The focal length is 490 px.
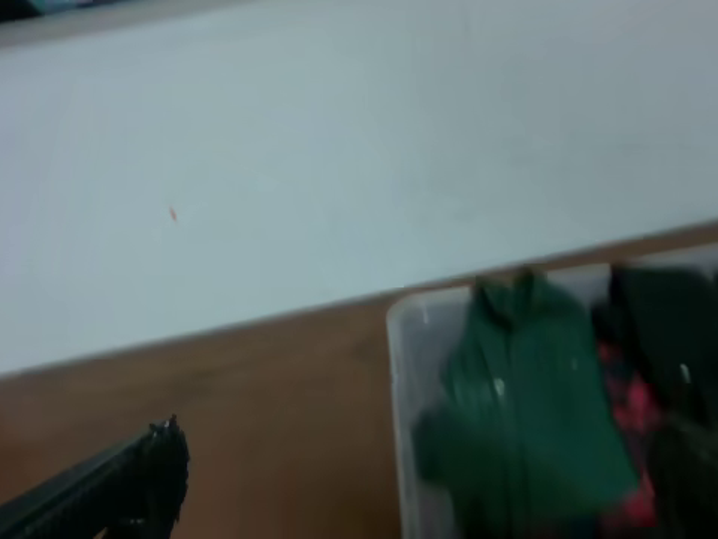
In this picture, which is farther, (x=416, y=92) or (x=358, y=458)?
(x=416, y=92)

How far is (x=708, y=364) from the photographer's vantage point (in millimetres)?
302

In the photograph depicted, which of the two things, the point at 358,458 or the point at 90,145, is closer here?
the point at 358,458

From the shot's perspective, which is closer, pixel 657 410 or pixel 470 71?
pixel 657 410

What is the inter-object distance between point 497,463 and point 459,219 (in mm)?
381

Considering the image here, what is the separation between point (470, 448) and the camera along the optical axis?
0.984 ft

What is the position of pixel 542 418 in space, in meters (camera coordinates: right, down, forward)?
(0.119, 0.097, 0.305)

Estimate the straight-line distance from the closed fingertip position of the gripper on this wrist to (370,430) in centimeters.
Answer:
40.6

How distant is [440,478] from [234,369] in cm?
35.5

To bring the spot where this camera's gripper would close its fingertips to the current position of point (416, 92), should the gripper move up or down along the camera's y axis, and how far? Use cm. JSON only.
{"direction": "up", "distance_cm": 23.0}

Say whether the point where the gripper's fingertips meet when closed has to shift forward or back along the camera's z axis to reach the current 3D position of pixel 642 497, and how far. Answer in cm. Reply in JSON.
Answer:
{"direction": "forward", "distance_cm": 16.4}

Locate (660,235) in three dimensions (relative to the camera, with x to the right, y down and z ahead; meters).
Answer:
(0.424, -0.048, 0.643)

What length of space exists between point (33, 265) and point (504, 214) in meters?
0.576

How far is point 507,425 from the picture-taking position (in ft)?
1.008

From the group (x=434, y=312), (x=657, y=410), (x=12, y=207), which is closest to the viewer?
(x=657, y=410)

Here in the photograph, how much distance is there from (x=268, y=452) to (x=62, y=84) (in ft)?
1.377

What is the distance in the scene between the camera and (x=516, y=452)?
0.290 meters

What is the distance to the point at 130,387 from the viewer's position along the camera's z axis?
0.604 metres

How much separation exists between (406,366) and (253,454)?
8.11 inches

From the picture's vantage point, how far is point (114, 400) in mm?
590

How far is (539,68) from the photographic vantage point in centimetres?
52.7

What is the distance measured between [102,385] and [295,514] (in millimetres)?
327

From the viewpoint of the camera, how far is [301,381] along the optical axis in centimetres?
55.5

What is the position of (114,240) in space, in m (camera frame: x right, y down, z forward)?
(-0.285, -0.034, 0.599)

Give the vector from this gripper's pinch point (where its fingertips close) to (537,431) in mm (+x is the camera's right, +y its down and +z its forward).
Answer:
(105, 69, 204)

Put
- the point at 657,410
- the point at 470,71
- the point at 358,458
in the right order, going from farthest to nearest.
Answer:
the point at 470,71, the point at 358,458, the point at 657,410

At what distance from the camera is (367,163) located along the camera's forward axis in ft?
1.876
